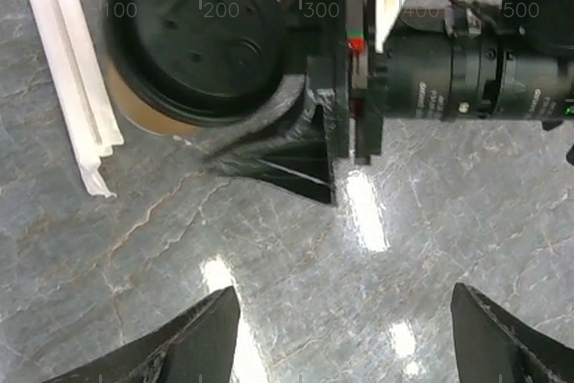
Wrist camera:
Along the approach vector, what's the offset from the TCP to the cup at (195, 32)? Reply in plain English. The cup at (195, 32) lies ahead of the gripper tips, along the gripper axis, by 136 mm.
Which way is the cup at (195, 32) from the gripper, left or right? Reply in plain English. To center on the cup at (195, 32), the arm must translate left.
